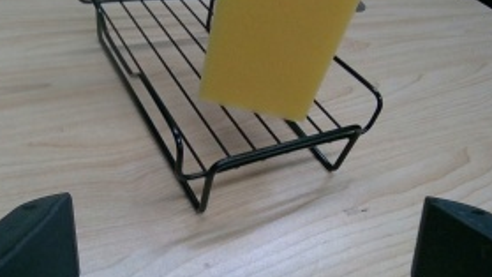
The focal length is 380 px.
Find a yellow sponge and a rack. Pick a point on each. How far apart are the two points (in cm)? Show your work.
Yellow sponge: pixel (283, 16), depth: about 19.5 cm
Rack: pixel (212, 138), depth: about 27.3 cm
Difference across the image: about 6.3 cm
Depth difference = 27.3 - 19.5 = 7.8 cm
Straight-line distance = sqrt(difference across the image^2 + depth difference^2) = sqrt(6.3^2 + 7.8^2) = 10.0 cm
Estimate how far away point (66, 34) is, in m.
0.322
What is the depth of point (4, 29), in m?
0.312
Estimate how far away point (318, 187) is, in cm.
26.1
